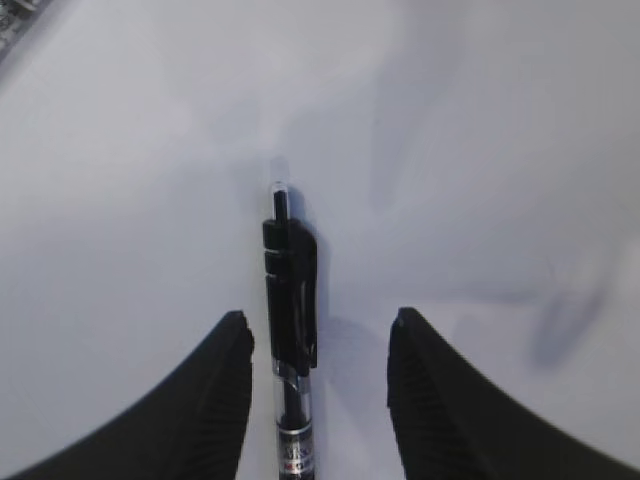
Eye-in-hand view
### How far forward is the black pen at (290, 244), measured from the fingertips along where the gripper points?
3.1 cm ahead.

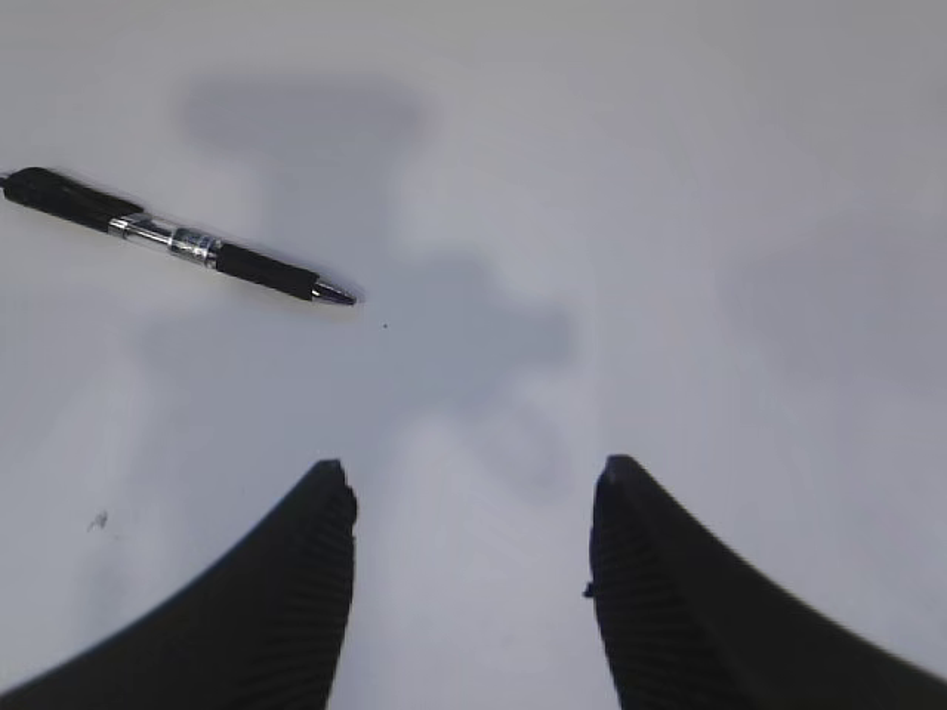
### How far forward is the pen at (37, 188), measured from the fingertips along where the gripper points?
18.2 cm ahead.

